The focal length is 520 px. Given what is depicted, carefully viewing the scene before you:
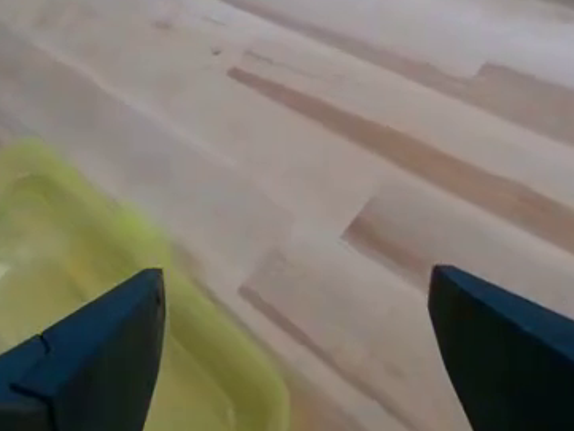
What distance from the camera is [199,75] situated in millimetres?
292

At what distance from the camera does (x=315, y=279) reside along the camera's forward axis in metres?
0.224

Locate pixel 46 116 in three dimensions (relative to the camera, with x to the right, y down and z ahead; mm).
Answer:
(-148, -61, 306)

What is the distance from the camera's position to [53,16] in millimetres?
351

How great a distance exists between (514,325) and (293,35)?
243mm

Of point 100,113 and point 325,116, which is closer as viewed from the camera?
point 325,116

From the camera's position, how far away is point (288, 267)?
229mm

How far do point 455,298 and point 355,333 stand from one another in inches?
4.67

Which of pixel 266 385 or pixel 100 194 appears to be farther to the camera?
pixel 100 194

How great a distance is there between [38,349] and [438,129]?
0.213 meters

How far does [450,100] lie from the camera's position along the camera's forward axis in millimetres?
250

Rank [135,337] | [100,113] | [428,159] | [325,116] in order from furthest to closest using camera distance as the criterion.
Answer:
[100,113]
[325,116]
[428,159]
[135,337]

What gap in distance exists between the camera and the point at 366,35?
0.278 m

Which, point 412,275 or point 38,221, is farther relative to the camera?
point 38,221

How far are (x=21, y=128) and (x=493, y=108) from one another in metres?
0.268

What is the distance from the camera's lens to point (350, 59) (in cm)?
27.4

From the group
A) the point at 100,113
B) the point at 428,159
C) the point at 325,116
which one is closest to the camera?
the point at 428,159

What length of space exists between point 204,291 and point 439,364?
0.103m

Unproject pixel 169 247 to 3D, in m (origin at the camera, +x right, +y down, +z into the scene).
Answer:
(-0.057, 0.015, 0.246)

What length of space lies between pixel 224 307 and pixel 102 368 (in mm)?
157

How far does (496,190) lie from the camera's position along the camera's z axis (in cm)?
22.5

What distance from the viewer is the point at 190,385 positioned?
0.703ft

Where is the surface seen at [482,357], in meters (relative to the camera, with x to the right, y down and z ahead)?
(0.032, 0.023, 0.088)
